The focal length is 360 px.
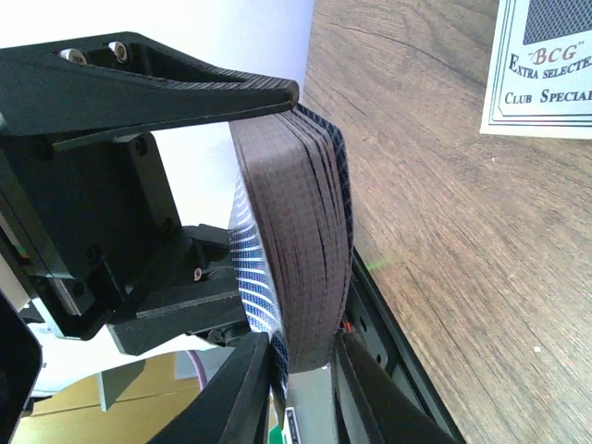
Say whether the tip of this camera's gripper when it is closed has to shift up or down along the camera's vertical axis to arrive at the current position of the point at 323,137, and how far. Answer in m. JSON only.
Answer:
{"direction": "up", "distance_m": 0.052}

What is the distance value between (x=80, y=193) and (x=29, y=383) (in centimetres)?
5.9

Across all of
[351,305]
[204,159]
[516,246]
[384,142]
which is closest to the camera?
[516,246]

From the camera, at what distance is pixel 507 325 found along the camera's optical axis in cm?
18.3

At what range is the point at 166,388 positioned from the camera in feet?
10.57

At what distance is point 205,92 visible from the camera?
0.318 ft

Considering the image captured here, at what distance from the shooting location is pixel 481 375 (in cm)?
20.2

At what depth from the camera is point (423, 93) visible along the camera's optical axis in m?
0.24

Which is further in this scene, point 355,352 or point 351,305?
point 351,305

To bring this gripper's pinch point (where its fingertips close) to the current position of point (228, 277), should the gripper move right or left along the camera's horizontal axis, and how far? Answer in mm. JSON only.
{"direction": "left", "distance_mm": 28}

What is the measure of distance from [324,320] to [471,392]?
17.7cm

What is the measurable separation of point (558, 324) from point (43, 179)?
0.21 m

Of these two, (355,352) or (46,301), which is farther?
(46,301)

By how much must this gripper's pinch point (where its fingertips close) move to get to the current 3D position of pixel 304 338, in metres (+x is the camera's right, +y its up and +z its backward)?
(0.001, 0.006, 0.007)

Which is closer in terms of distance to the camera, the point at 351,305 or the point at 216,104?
the point at 216,104

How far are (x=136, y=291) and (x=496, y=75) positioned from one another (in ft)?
0.58

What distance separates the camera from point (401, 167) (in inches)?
10.59

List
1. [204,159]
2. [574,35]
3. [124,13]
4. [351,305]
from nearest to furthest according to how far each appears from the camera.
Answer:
[574,35] → [351,305] → [124,13] → [204,159]

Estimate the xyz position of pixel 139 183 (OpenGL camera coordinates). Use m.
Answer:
(-0.064, 0.016, -0.149)

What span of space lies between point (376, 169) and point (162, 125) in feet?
0.76

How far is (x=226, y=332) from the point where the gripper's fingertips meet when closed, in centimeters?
22.6

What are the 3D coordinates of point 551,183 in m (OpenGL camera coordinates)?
(0.112, 0.017, -0.155)

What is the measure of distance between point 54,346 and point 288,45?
0.46 meters

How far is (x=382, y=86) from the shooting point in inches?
11.37

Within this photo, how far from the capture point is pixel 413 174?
0.836 feet

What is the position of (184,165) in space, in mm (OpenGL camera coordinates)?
(-173, 90, -569)

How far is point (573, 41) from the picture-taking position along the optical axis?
124mm
